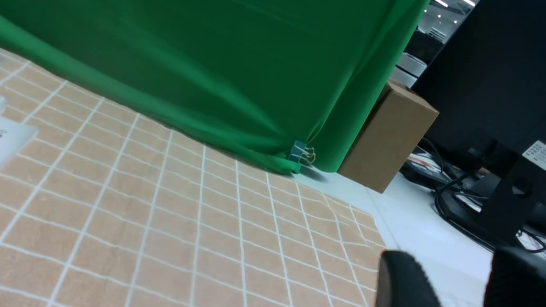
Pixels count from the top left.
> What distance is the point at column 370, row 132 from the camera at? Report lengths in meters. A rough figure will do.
0.66 m
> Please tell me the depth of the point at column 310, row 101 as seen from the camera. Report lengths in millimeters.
593 mm
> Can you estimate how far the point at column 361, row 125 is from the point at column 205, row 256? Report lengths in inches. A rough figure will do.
12 in
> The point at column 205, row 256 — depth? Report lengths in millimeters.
383 mm
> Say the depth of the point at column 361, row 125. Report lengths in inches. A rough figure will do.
24 in
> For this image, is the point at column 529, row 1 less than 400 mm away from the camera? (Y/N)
N
